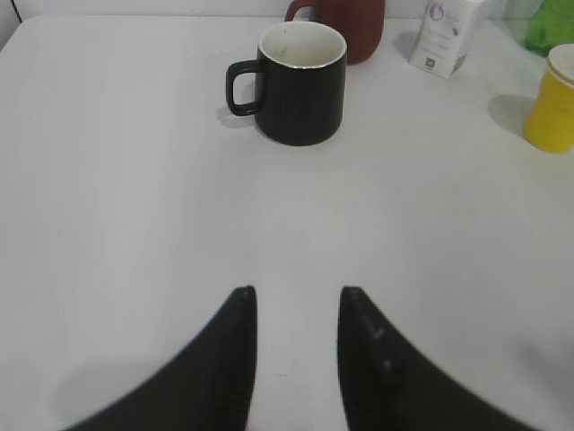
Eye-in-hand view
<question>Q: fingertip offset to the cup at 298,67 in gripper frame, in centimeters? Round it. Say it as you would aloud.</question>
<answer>Right by zero centimetres, up by four centimetres and forward by twenty-nine centimetres.</answer>
